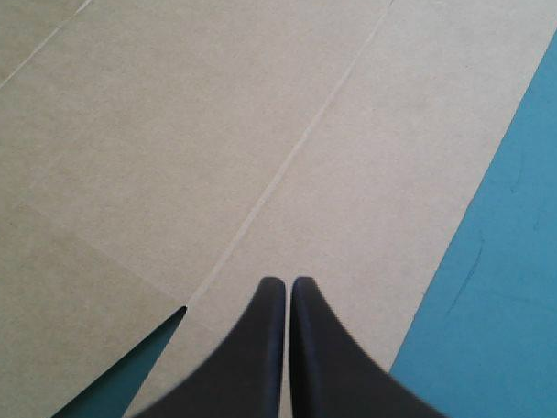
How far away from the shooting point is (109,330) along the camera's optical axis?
235mm

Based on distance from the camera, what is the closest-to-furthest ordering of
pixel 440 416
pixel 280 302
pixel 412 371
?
pixel 440 416, pixel 280 302, pixel 412 371

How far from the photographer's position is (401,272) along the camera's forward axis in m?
0.24

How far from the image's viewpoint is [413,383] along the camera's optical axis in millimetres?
222

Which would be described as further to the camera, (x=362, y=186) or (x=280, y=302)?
(x=362, y=186)

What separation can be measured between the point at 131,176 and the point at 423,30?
0.21 metres

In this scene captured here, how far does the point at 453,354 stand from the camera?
22.5 cm

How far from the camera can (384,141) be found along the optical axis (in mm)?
265

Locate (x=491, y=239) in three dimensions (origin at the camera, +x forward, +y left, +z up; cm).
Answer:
(24.3, -11.3, -1.6)

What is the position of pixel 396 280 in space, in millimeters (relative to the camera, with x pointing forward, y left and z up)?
(238, -61, -37)

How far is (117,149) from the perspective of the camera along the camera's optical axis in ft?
0.89

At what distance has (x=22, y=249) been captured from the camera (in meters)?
0.25

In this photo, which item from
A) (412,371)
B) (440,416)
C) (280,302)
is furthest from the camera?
(412,371)

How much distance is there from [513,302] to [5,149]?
0.30 meters

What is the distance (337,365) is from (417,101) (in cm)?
22.7

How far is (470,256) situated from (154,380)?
0.17 metres

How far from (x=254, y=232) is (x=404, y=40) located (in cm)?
15.9

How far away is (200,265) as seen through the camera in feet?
0.80

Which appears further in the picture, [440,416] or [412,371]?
[412,371]

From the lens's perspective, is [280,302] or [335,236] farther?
[335,236]

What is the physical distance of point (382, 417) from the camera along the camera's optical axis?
0.209ft

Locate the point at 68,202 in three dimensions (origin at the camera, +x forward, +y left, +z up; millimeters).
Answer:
(261, 120, 4)
